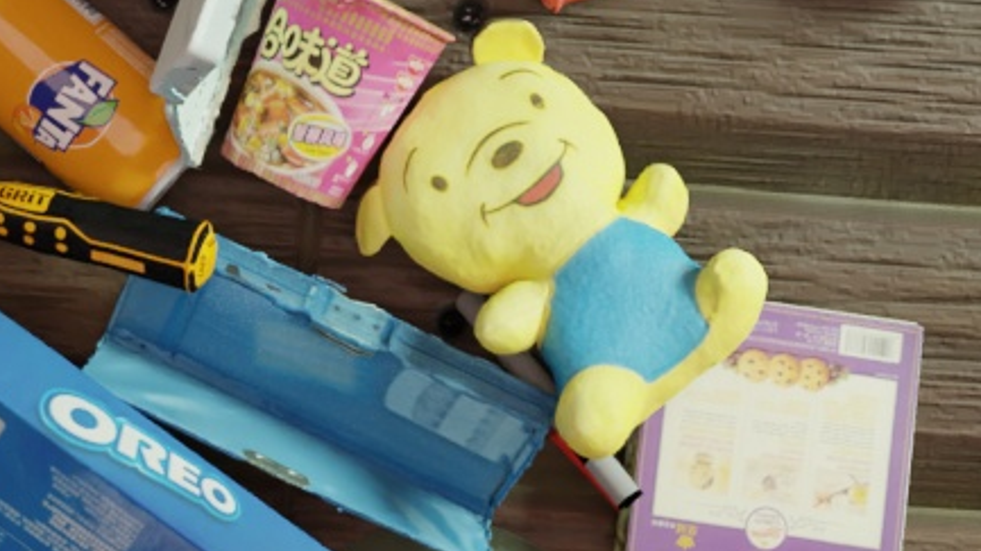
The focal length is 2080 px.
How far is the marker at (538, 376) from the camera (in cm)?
108.6
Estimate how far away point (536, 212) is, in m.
1.023
